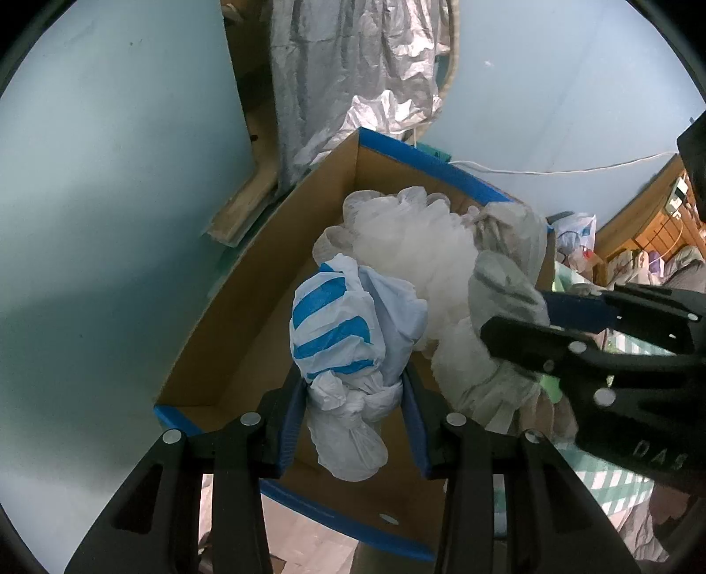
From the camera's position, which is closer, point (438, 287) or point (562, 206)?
point (438, 287)

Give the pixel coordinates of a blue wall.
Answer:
(110,176)

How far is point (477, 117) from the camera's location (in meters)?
0.91

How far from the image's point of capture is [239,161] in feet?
0.85

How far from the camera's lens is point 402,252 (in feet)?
0.57

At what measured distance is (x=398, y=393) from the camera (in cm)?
9.8

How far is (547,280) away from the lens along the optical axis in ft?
0.62

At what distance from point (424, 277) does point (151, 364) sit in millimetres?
312

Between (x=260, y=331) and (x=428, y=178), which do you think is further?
(x=260, y=331)

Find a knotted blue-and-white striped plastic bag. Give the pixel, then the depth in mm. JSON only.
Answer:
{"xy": [339, 326], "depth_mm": 90}

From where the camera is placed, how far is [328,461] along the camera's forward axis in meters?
0.09

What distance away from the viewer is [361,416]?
9.0cm

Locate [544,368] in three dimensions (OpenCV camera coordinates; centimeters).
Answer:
(7.2, 2.7, 8.0)

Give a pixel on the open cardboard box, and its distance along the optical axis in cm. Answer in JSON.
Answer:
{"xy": [247, 282], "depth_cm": 19.8}

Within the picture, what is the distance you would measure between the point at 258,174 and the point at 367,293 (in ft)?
0.91

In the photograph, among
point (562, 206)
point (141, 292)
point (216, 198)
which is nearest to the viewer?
point (141, 292)

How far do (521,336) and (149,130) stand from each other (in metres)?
0.27

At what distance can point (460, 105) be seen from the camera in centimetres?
89.7

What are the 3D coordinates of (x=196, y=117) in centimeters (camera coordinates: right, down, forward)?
(-13.7, -15.7, 16.9)

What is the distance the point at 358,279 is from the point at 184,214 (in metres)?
0.22
